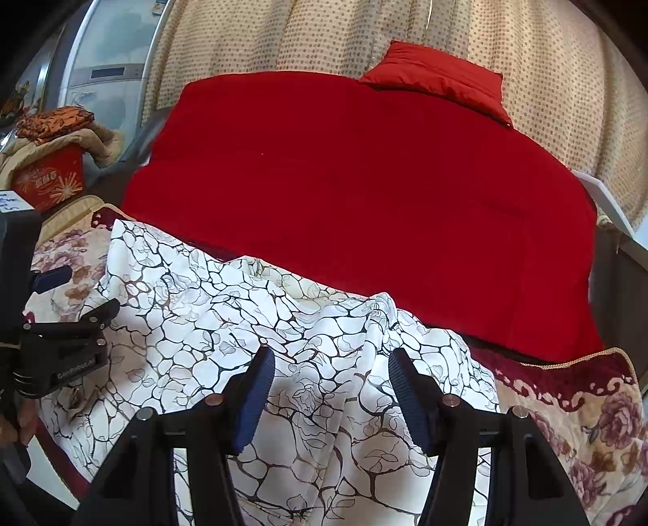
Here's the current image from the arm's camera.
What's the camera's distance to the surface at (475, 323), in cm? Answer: 40.7 centimeters.
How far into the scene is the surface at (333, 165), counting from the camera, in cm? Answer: 48.3 centimeters.
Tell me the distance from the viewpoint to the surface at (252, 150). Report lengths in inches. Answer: 20.1 inches.
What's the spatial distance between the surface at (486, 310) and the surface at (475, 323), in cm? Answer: 3.3 centimeters.
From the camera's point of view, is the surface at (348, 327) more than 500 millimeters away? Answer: No.
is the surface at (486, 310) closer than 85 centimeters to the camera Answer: Yes.
